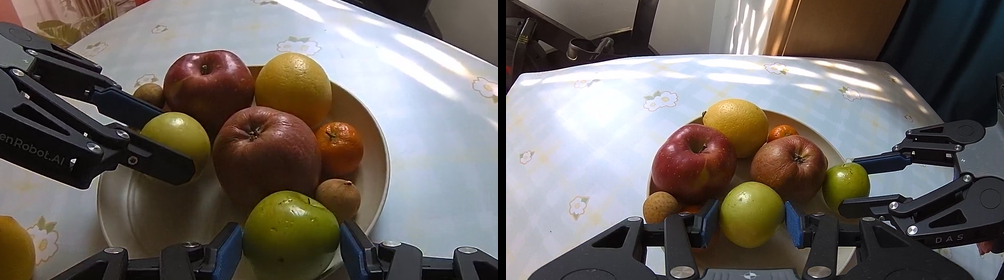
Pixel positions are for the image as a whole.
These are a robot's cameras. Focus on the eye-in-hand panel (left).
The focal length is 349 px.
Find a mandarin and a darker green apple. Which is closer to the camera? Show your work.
Mandarin: pixel (339, 147), depth ≈ 21.7 cm
Darker green apple: pixel (290, 238), depth ≈ 13.5 cm
Compare the depths: 13.5 < 21.7
Answer: darker green apple
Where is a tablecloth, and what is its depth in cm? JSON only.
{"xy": [470, 147], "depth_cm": 24.6}
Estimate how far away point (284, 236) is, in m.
0.136
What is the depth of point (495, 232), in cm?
19.7
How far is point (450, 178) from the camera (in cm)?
23.0
